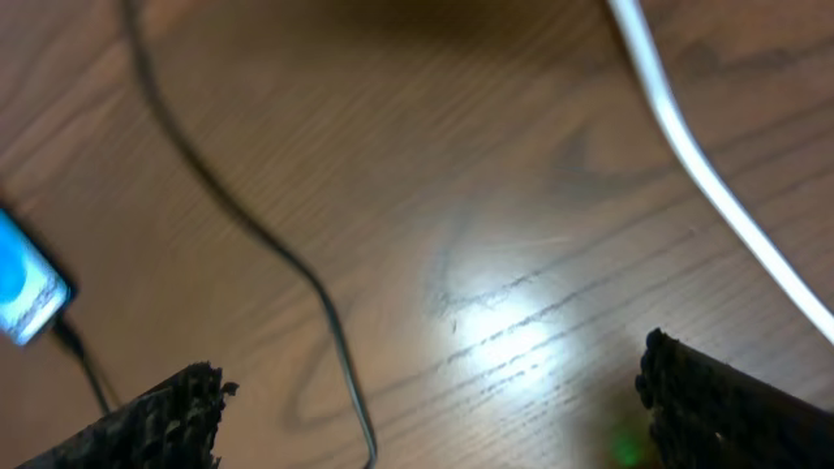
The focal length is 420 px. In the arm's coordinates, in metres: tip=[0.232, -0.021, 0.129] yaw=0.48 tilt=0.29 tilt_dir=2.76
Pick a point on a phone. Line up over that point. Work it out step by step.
Phone: at (35, 291)
Going straight down, the gripper lands at: (465, 244)
Offset right in the picture ≈ -0.295 m
Offset up in the picture ≈ -0.046 m
Picture right, in the arm's axes = (cos(yaw), sin(yaw)) = (cos(0.48), sin(0.48)) = (0.887, 0.462)
Picture up, in the arm's axes = (-sin(yaw), cos(yaw)) = (-0.462, 0.887)
Move = offset right · picture right + offset up · picture up = -0.295 · (0.887, 0.462) + (-0.046) · (-0.462, 0.887) = (-0.240, -0.177) m
New position = tip + move = (0.232, -0.021) + (-0.240, -0.177) = (-0.008, -0.198) m
Length of the move = √((-0.240)² + (-0.177)²) = 0.298 m
Already lined up (within 0.02 m)? 0.298 ≥ 0.02, so no
